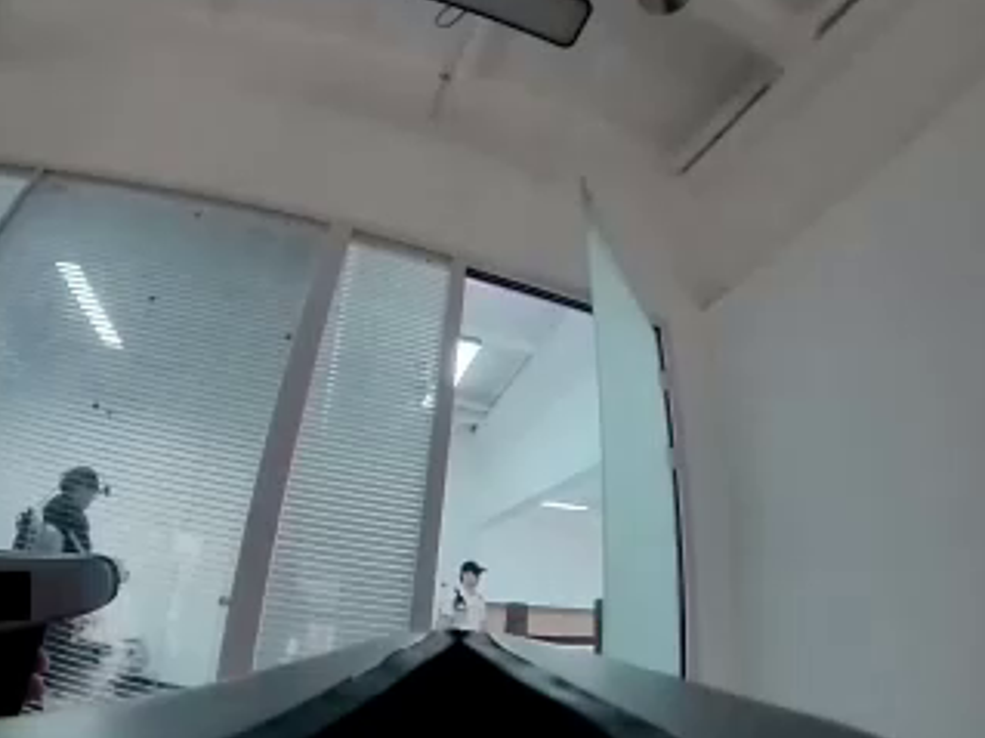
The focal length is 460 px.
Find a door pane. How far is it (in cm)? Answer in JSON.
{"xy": [356, 498], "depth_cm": 124.7}
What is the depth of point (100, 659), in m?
0.868
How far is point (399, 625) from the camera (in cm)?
115.7
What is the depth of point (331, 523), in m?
1.202
